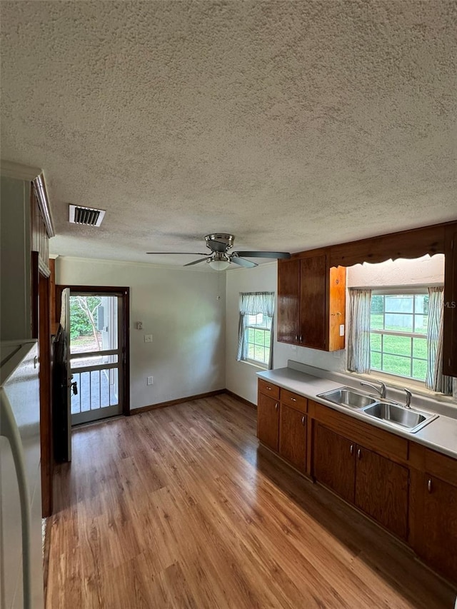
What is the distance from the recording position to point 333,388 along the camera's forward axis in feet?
9.17

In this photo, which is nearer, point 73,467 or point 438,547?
point 438,547

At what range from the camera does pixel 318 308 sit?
2900mm

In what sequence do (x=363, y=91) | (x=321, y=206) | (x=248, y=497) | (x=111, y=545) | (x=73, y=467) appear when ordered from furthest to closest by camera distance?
(x=73, y=467) > (x=248, y=497) > (x=111, y=545) > (x=321, y=206) > (x=363, y=91)

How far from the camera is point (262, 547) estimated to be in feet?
6.29

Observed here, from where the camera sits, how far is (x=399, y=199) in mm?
1457

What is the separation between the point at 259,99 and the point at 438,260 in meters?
2.30

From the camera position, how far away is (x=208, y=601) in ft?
5.19

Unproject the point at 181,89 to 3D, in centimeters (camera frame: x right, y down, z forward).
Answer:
(-13, -59, 70)

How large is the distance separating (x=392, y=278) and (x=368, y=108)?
2.20 m

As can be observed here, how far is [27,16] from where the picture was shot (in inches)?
20.0

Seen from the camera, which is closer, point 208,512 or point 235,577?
point 235,577

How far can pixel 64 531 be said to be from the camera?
205cm

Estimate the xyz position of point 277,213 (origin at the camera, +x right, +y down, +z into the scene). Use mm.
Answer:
(325, -608, 1691)

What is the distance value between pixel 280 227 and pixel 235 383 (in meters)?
3.52

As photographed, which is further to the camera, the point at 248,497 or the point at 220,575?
the point at 248,497

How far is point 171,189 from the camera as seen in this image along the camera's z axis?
52.4 inches

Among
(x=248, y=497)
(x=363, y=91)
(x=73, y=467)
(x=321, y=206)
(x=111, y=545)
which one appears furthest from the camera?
(x=73, y=467)

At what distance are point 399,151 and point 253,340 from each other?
3762 mm

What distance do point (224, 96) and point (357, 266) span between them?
2.57 meters

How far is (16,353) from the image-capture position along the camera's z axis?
67cm

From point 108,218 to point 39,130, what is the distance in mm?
967

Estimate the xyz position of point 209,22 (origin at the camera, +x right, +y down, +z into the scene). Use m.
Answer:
(-0.04, -0.59, 0.53)
